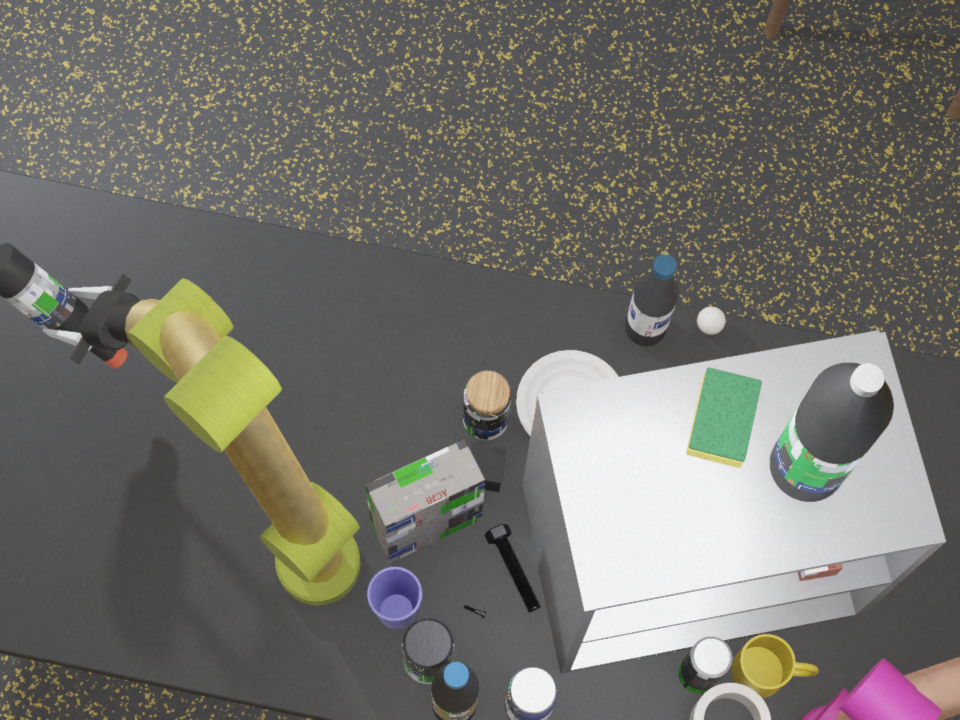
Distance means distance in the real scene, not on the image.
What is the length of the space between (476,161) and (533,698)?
134.5cm

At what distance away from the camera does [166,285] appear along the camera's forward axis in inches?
100.78

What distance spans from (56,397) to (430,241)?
95.7 cm

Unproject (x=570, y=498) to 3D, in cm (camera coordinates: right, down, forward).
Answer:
(10.3, 15.8, 203.5)

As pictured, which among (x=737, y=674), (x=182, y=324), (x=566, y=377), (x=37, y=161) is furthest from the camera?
(x=37, y=161)

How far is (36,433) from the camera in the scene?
2.481 meters

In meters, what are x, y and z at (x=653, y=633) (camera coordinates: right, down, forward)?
(0.233, 0.368, 2.394)

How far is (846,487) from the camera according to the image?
204.8cm

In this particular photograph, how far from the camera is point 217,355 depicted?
1.910 meters

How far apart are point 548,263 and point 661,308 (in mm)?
862

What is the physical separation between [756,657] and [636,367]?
440 mm

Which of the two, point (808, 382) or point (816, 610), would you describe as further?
point (816, 610)

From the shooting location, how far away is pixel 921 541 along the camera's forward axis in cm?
202.8

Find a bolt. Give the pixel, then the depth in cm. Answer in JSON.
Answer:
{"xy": [512, 564], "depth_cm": 241.2}

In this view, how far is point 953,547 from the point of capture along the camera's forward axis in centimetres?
245.7

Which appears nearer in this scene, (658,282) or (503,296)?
(658,282)

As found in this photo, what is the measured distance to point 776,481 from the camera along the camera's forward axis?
2041 mm

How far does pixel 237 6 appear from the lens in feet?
11.226

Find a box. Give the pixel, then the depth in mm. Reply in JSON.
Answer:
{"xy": [426, 500], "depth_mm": 2253}
